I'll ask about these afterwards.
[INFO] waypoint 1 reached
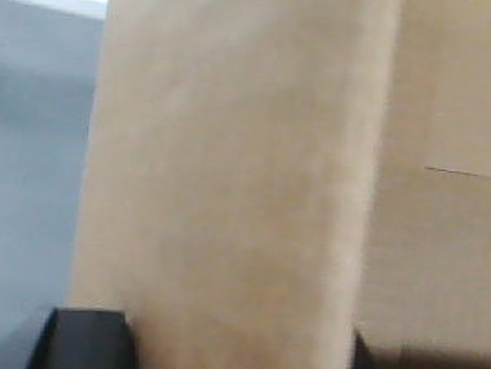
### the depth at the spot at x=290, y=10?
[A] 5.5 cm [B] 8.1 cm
[B] 8.1 cm

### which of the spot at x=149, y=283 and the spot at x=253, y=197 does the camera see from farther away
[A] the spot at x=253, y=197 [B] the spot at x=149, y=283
[B] the spot at x=149, y=283

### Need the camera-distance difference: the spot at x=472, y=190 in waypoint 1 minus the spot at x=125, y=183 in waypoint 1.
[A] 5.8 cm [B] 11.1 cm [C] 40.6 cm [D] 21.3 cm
[D] 21.3 cm

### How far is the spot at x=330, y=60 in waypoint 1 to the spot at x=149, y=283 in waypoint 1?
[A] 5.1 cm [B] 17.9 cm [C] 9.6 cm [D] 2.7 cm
[A] 5.1 cm

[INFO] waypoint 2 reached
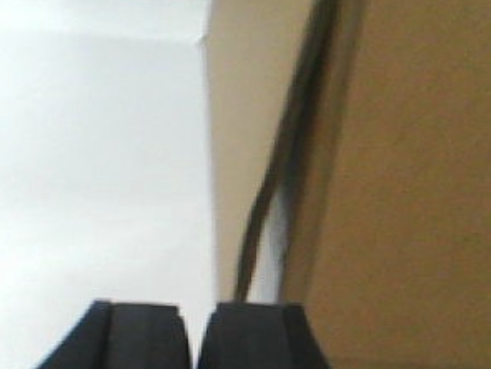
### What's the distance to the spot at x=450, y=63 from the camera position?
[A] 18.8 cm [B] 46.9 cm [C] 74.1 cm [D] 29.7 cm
[A] 18.8 cm

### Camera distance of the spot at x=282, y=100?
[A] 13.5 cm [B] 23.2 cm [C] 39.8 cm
[B] 23.2 cm

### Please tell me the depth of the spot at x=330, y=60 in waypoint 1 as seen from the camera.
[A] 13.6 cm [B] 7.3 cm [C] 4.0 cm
[B] 7.3 cm

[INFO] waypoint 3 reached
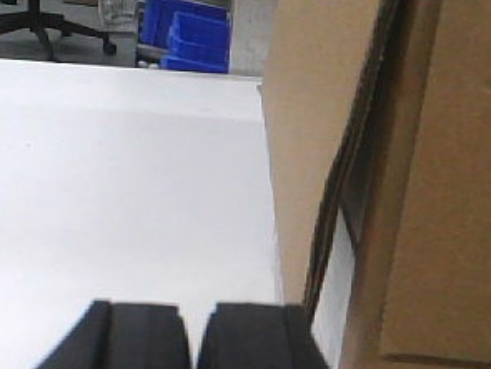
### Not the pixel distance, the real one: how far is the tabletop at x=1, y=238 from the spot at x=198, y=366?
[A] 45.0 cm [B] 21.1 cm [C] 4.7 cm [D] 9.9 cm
[A] 45.0 cm

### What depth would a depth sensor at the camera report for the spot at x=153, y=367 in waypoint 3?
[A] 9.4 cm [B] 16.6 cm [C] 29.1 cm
[A] 9.4 cm

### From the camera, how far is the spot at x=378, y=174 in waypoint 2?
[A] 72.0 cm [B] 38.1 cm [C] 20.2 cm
[C] 20.2 cm

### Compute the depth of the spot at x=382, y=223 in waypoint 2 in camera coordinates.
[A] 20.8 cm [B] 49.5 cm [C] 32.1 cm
[A] 20.8 cm

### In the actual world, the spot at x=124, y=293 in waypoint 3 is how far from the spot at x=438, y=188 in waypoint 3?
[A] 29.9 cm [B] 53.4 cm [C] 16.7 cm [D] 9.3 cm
[A] 29.9 cm

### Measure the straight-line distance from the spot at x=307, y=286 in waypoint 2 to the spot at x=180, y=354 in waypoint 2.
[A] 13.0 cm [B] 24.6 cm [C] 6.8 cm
[A] 13.0 cm

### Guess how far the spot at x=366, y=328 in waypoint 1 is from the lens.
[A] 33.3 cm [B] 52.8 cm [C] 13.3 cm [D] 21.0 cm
[A] 33.3 cm

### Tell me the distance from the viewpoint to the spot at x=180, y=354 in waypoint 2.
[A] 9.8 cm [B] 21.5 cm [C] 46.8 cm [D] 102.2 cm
[A] 9.8 cm

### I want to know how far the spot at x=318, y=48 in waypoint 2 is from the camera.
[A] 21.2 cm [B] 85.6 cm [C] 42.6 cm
[A] 21.2 cm

